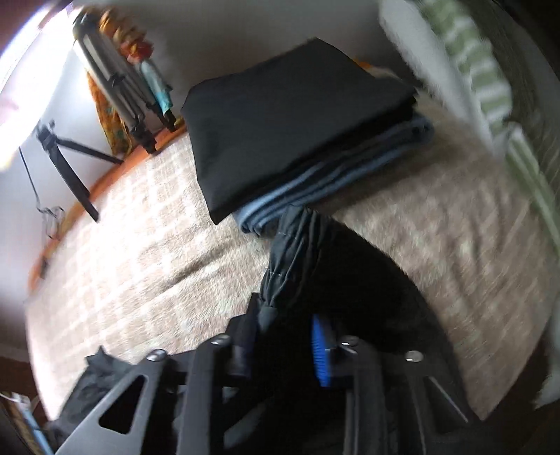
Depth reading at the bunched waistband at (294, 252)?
10.0 cm
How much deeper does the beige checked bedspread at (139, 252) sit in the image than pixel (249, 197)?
4.6 cm
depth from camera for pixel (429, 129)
17.6 cm
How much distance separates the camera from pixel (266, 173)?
18.2 cm
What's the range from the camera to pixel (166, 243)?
23.0 cm
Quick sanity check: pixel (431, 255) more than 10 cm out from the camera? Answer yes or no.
yes
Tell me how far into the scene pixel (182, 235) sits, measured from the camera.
23.0 cm
